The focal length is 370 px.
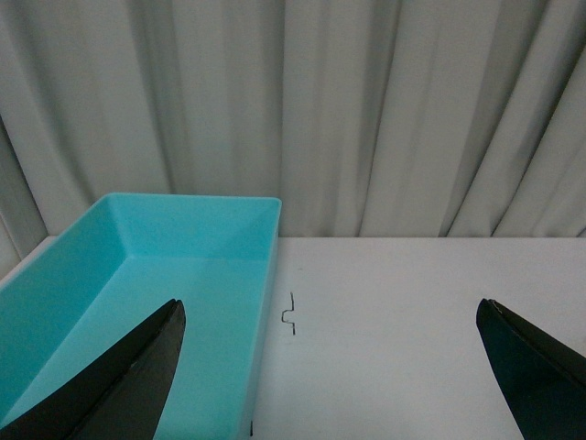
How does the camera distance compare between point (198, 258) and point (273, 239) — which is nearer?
point (273, 239)

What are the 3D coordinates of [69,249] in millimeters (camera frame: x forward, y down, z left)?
(419, 28, 258)

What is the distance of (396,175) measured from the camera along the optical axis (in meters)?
0.521

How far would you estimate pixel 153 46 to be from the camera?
441 mm

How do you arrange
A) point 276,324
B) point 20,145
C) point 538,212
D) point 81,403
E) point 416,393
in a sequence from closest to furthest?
point 81,403, point 416,393, point 276,324, point 20,145, point 538,212

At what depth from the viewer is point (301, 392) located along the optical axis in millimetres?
364

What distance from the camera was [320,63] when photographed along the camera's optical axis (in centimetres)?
44.0

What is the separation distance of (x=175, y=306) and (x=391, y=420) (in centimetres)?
32.2

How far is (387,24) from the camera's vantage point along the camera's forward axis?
433mm

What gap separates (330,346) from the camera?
412 millimetres

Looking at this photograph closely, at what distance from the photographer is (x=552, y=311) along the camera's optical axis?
46.6 centimetres

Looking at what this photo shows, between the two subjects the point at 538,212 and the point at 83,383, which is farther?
the point at 538,212

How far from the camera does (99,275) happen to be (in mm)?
473

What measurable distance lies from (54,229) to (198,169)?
10.77 inches

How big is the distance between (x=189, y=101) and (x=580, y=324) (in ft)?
1.848

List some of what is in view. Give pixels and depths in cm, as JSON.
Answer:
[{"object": "turquoise bin", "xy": [138, 284], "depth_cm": 48.8}]

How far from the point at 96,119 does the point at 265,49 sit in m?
0.244

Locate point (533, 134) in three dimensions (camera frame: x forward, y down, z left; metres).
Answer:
(0.502, -0.126, -0.334)
